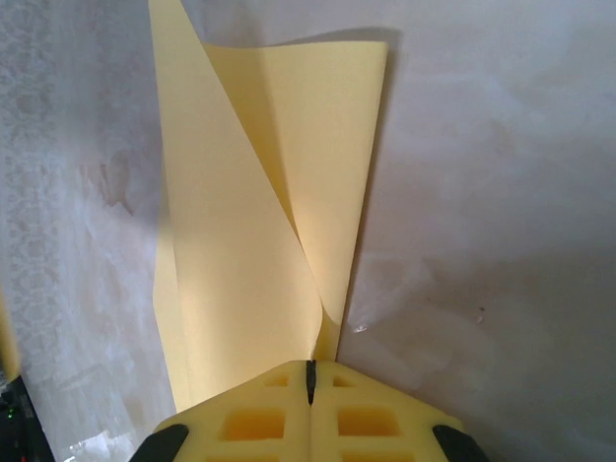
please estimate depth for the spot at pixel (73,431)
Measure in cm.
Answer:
~28.9 centimetres.
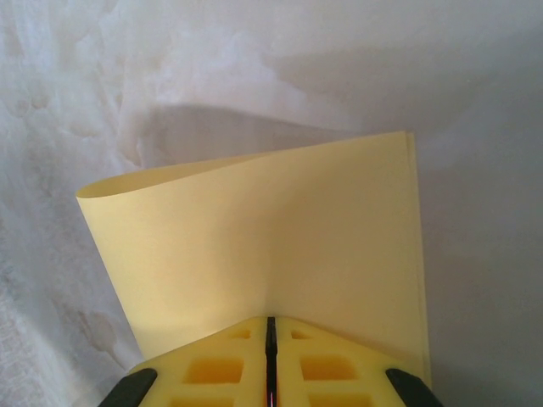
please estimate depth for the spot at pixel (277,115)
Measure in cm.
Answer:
~7.8 centimetres.
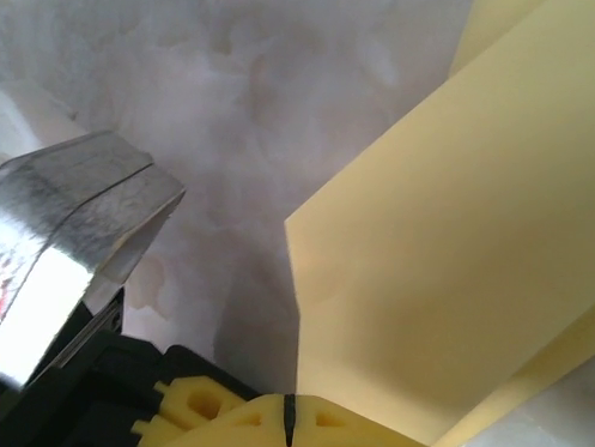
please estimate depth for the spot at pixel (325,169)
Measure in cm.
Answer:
~13.9 centimetres.
